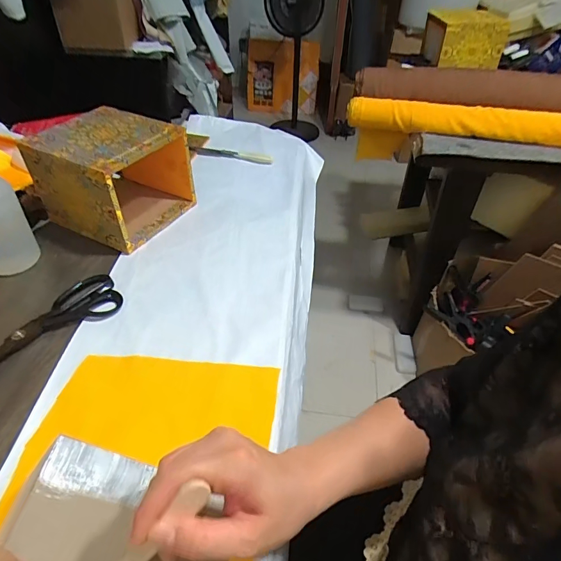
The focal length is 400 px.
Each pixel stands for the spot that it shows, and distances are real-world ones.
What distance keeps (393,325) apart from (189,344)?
1.10 meters

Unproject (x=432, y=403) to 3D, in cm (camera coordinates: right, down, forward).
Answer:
(14.6, 11.8, 38.6)

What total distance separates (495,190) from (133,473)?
42.30 inches

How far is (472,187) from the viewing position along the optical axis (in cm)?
103.9

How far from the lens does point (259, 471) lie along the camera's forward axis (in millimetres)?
258

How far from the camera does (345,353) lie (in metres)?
1.42

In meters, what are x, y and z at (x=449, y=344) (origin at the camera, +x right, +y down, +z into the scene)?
(0.498, 0.190, 1.189)

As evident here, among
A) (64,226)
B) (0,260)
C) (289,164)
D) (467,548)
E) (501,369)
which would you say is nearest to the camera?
(467,548)

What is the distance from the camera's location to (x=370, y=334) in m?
1.45

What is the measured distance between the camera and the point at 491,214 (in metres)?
1.16

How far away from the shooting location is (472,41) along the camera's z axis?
112.1 cm

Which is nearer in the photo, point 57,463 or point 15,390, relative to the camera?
point 57,463

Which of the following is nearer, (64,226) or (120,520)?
(120,520)

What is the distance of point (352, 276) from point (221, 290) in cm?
121.1

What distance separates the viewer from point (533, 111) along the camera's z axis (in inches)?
36.38

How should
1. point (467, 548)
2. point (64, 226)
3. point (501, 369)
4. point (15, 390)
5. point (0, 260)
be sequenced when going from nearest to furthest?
1. point (467, 548)
2. point (501, 369)
3. point (15, 390)
4. point (0, 260)
5. point (64, 226)

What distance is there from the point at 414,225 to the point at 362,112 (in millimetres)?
771

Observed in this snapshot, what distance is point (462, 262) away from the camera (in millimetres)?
1181

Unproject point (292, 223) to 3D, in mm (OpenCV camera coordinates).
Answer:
(22, -107, 750)

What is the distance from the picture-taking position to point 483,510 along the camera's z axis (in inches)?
9.37

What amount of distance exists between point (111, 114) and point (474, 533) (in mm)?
727

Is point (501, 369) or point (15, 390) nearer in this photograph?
point (501, 369)

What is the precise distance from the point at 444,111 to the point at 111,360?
0.88 m
